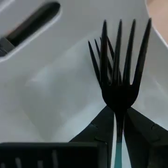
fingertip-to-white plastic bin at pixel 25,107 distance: 4 inches
